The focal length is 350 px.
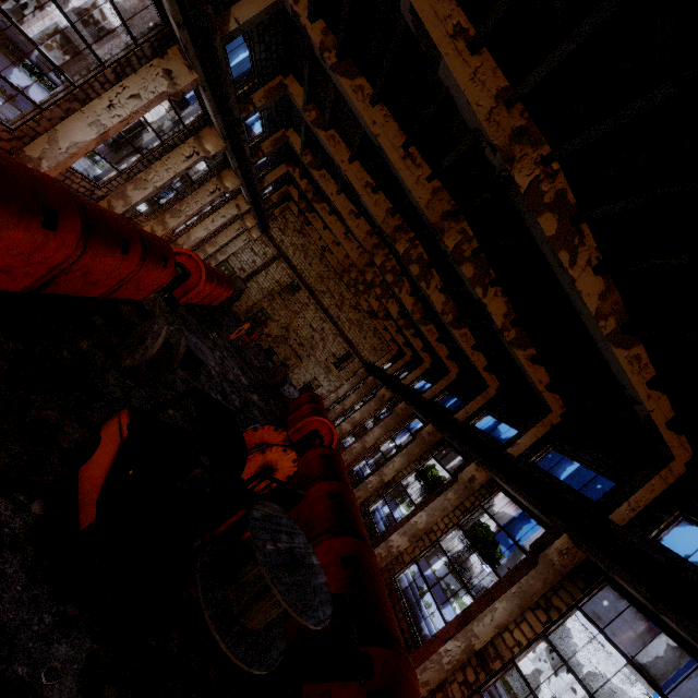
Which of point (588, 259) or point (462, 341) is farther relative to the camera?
point (462, 341)

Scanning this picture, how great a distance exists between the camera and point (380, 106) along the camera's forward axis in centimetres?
1151

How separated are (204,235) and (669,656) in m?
114

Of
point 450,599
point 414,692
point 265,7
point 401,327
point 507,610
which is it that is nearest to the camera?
point 414,692

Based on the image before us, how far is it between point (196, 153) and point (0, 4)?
8.78m

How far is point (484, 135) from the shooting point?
304 inches

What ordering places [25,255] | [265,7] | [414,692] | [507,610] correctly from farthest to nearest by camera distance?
1. [265,7]
2. [507,610]
3. [25,255]
4. [414,692]

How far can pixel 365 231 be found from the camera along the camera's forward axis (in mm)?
20781

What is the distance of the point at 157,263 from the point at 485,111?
10.6m

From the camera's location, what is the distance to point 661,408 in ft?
30.0

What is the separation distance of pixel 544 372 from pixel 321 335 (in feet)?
77.8

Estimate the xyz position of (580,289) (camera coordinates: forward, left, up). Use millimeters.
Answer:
(8383, -5567, 1428)

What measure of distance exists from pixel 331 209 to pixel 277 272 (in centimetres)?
1171

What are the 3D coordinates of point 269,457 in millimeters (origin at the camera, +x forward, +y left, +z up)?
(9938, 2251, -3090)

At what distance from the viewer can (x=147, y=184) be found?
578 inches

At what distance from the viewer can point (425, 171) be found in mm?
11977

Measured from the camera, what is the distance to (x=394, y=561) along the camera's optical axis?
43.4 ft

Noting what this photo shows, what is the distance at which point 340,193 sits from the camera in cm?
2023

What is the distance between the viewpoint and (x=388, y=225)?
1647 cm

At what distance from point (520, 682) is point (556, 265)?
35.0 meters

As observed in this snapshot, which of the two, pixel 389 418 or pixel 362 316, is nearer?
pixel 389 418

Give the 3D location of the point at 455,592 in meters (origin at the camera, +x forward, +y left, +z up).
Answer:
(37.00, -11.27, -25.84)

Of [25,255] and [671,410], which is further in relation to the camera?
[671,410]
